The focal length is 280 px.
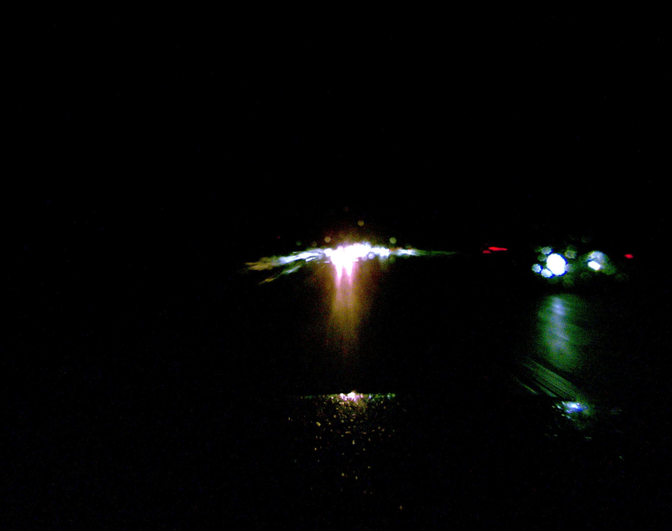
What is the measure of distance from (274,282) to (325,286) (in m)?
3.58

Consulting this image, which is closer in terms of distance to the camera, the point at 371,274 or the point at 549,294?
the point at 549,294

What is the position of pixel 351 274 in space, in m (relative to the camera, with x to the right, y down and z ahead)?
(0.95, 0.57, 17.17)

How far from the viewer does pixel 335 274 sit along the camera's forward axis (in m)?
18.2

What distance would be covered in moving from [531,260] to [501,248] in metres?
1.85

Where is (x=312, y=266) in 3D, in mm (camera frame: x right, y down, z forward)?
(-2201, 95, 26409)

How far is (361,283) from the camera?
1309 centimetres

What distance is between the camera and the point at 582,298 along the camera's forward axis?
795cm

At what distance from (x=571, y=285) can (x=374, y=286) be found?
7.44 meters

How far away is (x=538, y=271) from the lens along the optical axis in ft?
35.6

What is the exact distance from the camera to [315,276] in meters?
16.7

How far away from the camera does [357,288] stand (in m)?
11.3

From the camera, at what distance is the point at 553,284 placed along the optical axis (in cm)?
1075

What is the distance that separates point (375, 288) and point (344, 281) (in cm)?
305

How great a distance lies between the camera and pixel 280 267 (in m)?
24.1

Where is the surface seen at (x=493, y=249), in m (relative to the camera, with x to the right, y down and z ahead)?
(7.40, -0.73, 12.88)

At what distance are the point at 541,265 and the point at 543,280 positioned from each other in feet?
2.37

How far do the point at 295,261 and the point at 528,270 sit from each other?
25210 millimetres

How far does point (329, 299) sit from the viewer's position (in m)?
9.19
